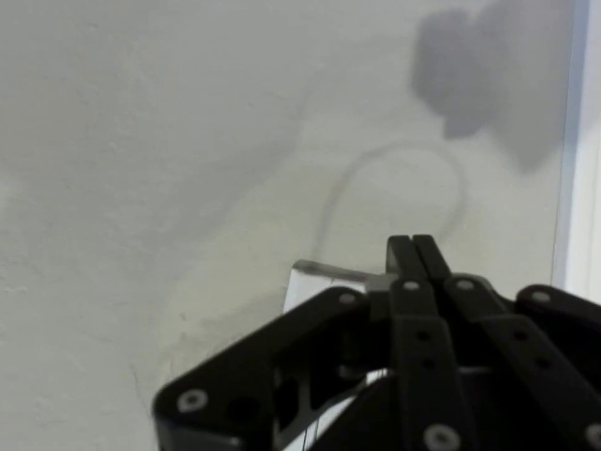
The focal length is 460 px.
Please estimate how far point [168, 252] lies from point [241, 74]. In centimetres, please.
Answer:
11.2 cm
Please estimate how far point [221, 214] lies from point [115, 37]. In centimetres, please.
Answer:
12.0 cm
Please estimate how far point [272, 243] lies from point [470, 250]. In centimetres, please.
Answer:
11.7 cm
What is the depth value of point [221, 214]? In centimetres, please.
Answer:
26.1 cm
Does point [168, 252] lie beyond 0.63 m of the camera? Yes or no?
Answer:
no
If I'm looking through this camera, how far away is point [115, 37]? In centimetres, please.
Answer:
27.4 cm
